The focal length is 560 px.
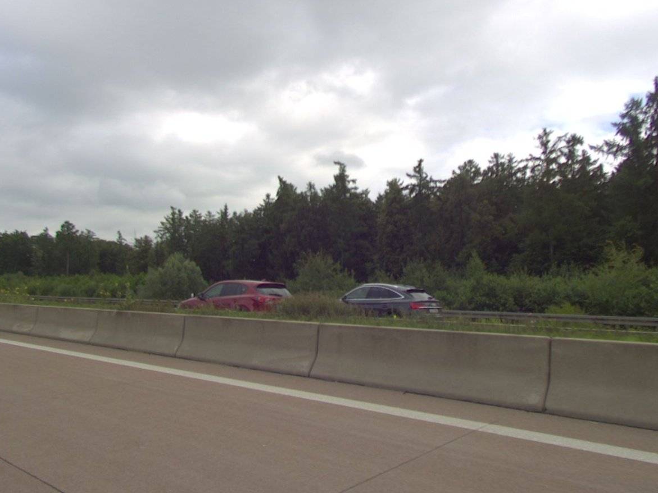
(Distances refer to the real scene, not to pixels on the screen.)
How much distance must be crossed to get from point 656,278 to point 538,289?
886 cm

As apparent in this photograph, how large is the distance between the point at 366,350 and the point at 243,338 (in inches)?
104

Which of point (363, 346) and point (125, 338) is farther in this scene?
point (125, 338)

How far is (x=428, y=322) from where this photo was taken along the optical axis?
791cm

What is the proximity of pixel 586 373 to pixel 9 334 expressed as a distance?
15.7 metres

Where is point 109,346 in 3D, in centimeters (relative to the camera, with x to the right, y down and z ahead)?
(-483, 215, 1220)

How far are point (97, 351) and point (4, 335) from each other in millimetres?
5740

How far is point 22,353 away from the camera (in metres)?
11.5

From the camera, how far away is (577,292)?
4643 centimetres

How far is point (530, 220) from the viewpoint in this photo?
80248mm

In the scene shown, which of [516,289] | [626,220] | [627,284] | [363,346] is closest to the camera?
[363,346]

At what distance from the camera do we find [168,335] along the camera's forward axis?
11.1 meters

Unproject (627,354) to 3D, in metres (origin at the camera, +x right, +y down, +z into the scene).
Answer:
(3.06, 1.08, 5.76)

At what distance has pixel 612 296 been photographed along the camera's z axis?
42.6 metres

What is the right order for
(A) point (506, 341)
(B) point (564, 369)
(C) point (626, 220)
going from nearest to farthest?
(B) point (564, 369) < (A) point (506, 341) < (C) point (626, 220)

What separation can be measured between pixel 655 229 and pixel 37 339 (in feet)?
266

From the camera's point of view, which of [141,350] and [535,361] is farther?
[141,350]

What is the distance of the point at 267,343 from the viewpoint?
920cm

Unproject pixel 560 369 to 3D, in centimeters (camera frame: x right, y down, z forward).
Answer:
(254, 131, 614)

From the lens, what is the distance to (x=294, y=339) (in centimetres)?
880

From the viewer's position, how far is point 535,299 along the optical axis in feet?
163

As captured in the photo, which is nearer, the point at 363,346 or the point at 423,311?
the point at 363,346

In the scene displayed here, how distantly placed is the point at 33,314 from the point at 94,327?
3601mm
